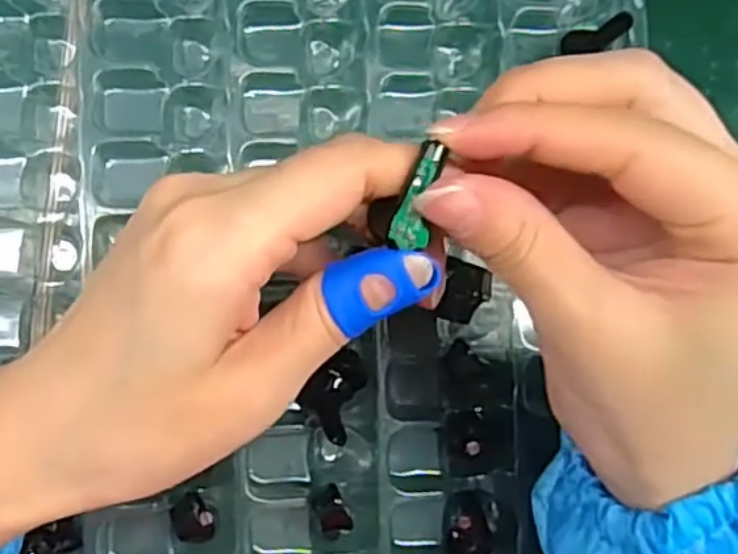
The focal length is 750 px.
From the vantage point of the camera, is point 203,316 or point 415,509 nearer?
point 203,316

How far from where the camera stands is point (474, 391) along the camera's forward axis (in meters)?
0.277

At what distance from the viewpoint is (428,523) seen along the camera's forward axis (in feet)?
0.902

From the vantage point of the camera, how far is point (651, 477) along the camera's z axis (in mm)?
195

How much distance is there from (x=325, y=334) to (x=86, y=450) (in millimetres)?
62

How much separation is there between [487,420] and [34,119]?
0.192 meters

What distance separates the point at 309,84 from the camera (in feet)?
0.886

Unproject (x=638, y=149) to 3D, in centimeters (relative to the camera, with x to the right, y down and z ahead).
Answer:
(5.6, -2.7, 17.1)

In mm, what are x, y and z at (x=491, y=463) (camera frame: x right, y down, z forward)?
(42, 66, 275)

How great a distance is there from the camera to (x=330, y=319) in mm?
181

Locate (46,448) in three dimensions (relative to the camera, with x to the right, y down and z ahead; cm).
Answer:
(-7.6, 4.1, 17.0)

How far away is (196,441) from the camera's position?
171mm

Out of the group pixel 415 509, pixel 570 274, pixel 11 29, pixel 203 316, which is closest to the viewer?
pixel 203 316

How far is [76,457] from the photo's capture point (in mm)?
168

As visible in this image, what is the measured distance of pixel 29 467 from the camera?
0.172 meters

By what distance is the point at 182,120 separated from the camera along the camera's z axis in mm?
267

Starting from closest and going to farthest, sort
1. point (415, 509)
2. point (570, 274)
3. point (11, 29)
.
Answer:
point (570, 274)
point (11, 29)
point (415, 509)

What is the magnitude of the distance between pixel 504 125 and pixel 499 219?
0.070ft

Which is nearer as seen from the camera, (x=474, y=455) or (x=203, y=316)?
(x=203, y=316)

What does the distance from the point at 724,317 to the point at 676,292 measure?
0.035 feet

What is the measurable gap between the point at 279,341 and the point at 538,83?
0.085 meters

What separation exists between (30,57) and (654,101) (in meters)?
0.196

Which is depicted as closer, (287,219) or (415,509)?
(287,219)
